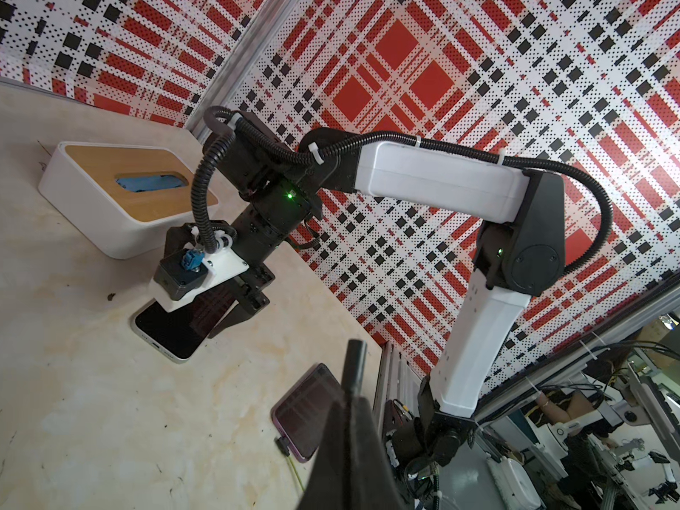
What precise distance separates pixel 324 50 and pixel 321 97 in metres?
0.095

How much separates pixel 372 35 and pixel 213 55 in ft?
1.192

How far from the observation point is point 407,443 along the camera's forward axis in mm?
450

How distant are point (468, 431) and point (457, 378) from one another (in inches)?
3.53

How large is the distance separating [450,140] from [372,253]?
30.9cm

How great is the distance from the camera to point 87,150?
345 millimetres

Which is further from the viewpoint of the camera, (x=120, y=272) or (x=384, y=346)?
(x=384, y=346)

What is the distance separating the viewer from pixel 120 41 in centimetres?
51.1

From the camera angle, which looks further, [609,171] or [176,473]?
[609,171]

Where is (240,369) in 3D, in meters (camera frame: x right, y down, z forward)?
(-0.128, 0.139, 0.378)

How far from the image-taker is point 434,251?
0.707m

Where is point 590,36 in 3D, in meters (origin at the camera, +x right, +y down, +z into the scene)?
(0.497, -0.407, 0.549)

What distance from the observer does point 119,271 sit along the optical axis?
345mm

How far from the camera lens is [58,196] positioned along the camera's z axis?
0.331 meters

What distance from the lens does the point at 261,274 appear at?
14.20 inches

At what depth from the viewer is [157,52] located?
56.8 centimetres
